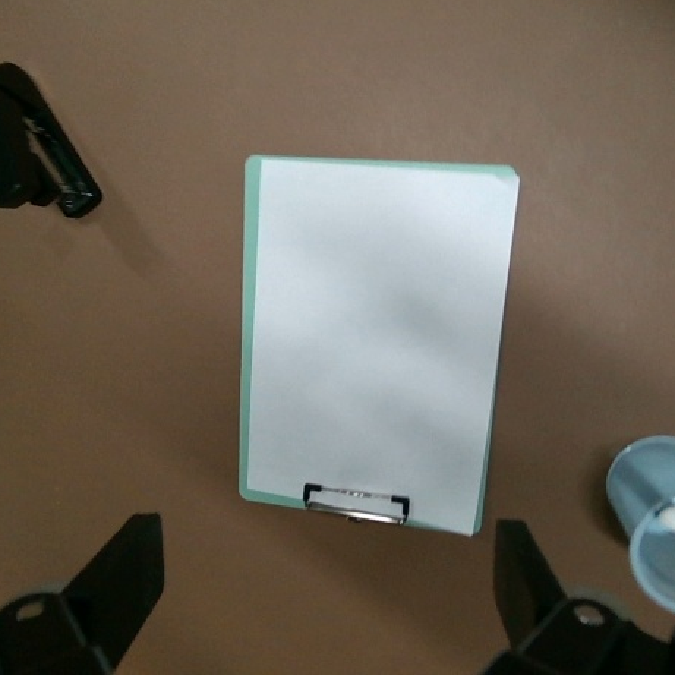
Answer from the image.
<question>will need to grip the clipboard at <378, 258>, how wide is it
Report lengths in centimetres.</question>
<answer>about 22.0 cm</answer>
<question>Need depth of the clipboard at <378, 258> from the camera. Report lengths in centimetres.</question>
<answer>about 46.5 cm</answer>
